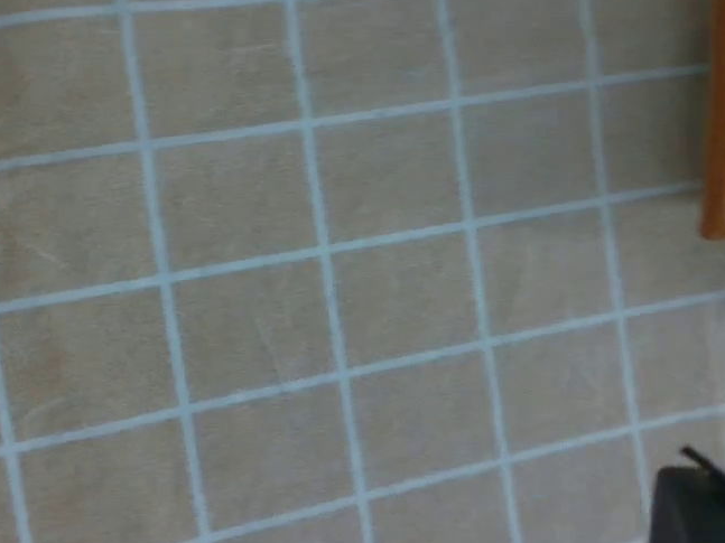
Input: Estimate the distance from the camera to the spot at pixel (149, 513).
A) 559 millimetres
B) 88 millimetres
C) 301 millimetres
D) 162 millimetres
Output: C)
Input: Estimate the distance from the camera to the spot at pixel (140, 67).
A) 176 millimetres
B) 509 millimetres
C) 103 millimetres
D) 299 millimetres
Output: D)
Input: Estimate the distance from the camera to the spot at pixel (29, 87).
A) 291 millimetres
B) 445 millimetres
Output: A)
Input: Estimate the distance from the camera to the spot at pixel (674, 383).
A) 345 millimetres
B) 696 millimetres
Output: A)
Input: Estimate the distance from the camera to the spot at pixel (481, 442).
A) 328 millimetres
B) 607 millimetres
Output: A)
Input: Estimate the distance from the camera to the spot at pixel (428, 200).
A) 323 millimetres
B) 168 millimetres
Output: A)
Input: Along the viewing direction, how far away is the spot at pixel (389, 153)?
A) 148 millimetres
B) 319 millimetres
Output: B)
